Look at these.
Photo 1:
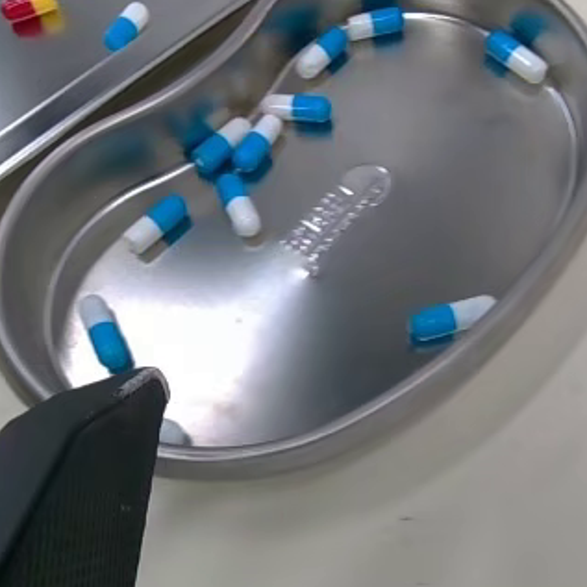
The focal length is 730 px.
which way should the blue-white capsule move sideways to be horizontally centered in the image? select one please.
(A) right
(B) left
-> (B) left
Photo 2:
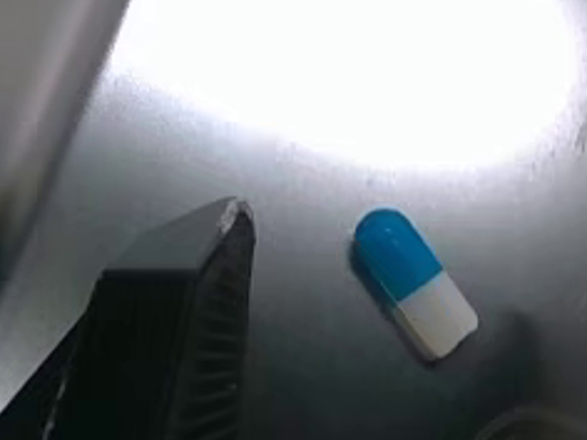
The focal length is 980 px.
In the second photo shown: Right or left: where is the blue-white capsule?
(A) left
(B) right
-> (B) right
